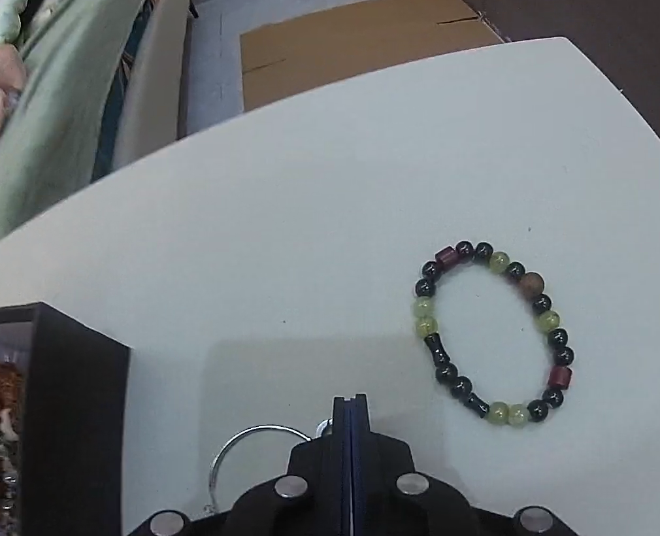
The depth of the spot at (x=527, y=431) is 12 centimeters.
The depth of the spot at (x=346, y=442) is 10 centimeters.
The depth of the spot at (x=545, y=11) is 64 centimeters.
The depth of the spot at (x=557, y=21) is 62 centimeters.
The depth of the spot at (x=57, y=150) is 37 centimeters.
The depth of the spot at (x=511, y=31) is 81 centimeters.
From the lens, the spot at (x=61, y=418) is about 12 centimeters away.
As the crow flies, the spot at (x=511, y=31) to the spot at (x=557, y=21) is 21 centimeters.
